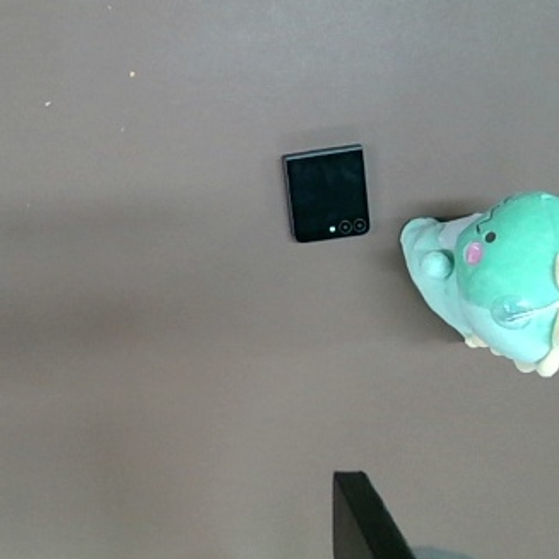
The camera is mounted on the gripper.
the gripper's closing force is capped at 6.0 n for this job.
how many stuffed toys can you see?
there is one stuffed toy.
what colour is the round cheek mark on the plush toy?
pink
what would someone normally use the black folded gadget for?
it's a phone, normally used for calls, messages and apps.
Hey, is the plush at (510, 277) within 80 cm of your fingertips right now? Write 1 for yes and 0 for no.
1
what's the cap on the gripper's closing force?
6.0 n
